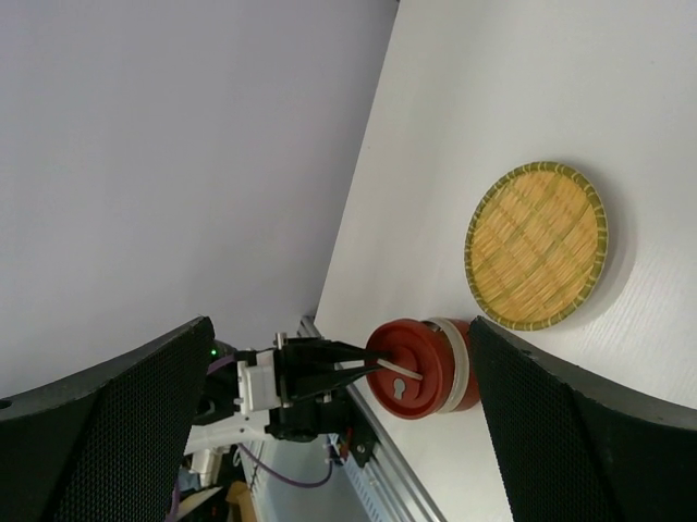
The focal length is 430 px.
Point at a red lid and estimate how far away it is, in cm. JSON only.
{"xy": [419, 348], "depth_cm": 48.4}
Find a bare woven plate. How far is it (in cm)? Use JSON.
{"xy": [536, 244], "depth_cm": 45.3}
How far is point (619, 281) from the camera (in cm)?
37.8
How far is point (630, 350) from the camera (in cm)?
36.3
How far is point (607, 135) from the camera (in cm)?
40.3
